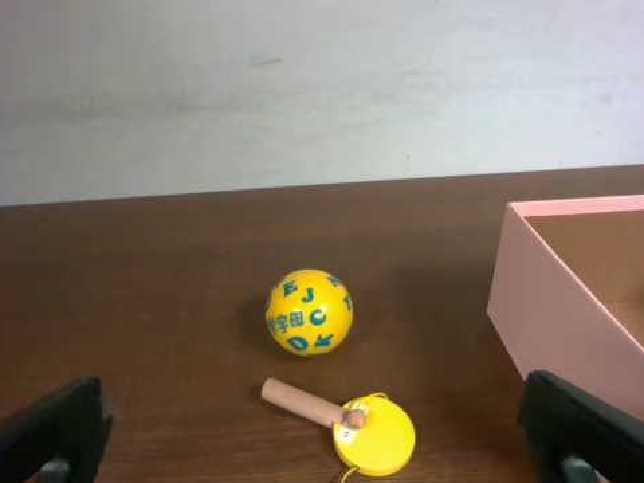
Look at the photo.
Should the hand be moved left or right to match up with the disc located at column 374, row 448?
Easy: right.

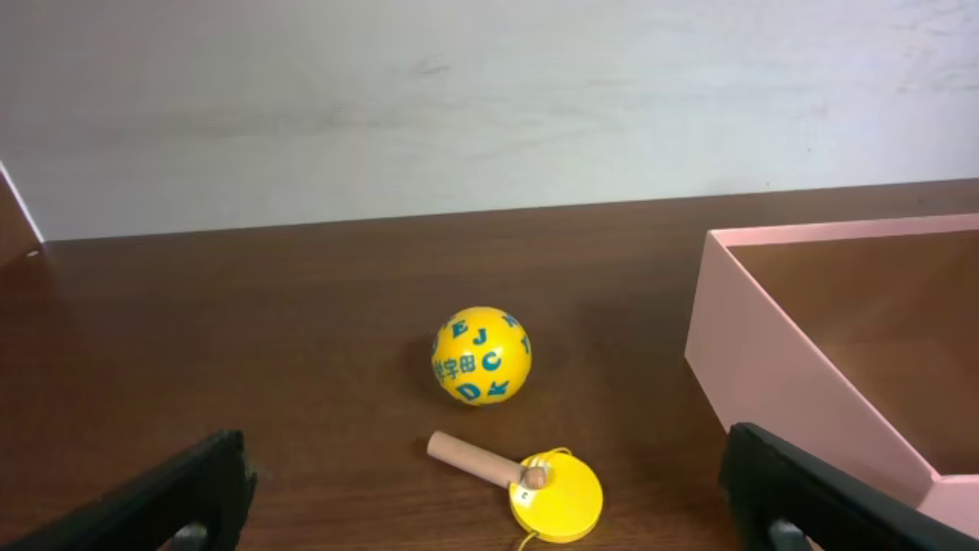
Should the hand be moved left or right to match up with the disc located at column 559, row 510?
Easy: right.

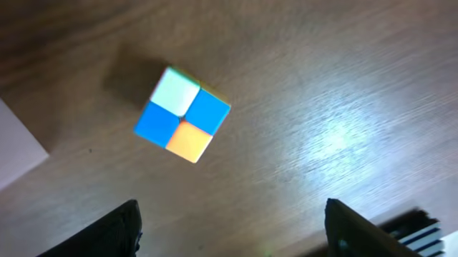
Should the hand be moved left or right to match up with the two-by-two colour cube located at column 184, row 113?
Easy: left.

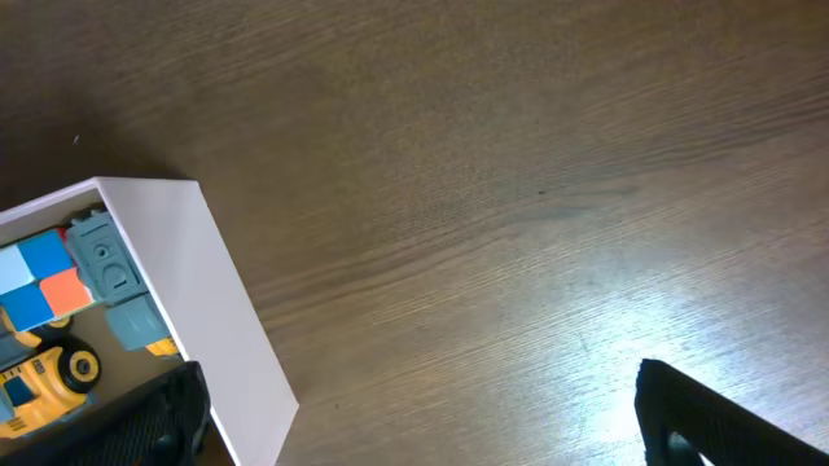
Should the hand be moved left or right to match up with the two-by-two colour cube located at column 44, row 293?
Easy: left.

